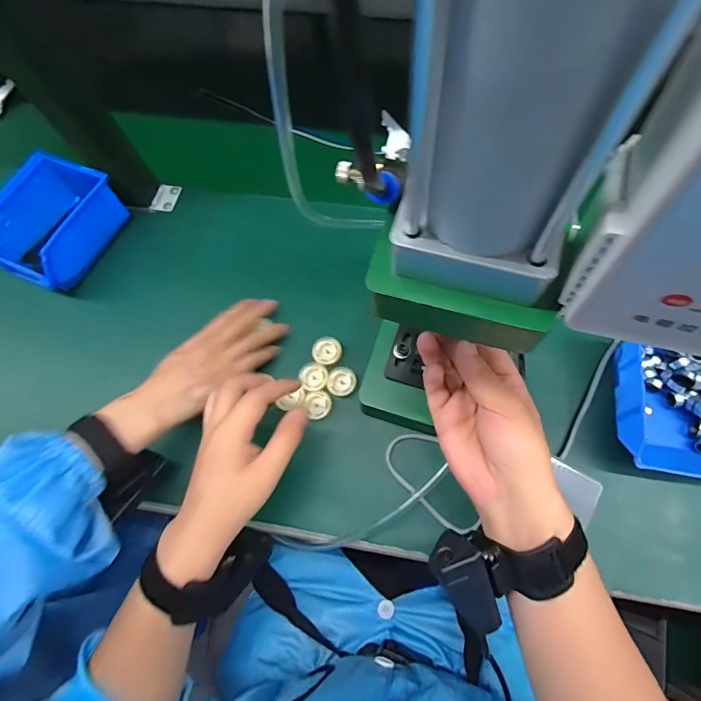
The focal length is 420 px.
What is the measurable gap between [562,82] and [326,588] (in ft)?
1.896

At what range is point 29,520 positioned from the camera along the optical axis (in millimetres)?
323

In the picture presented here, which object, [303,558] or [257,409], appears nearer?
[257,409]

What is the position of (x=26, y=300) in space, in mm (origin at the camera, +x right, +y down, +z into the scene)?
(-381, -61, 533)

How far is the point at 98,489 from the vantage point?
0.375 m

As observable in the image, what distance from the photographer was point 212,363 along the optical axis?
0.443m

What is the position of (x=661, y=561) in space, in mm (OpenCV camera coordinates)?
(291, 196, 384)

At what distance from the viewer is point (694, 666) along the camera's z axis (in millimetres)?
515

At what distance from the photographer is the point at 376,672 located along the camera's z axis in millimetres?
405

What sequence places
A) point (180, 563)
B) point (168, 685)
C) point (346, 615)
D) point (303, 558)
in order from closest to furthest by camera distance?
point (180, 563), point (168, 685), point (346, 615), point (303, 558)

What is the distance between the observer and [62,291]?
527 millimetres

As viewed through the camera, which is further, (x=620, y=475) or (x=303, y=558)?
(x=303, y=558)

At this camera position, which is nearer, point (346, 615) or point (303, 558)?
point (346, 615)

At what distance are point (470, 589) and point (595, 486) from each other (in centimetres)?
16.7

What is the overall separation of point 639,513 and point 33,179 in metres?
0.755

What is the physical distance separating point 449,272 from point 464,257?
0.074 feet

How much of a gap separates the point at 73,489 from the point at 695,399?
0.560m

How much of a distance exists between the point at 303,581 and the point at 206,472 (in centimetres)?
28.8

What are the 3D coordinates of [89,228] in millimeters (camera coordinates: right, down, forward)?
(-307, -146, 522)

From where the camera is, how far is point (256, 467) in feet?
1.161

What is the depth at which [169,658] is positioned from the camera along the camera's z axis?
0.378 metres

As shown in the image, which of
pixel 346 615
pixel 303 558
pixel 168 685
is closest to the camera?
pixel 168 685

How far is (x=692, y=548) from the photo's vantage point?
0.384 metres
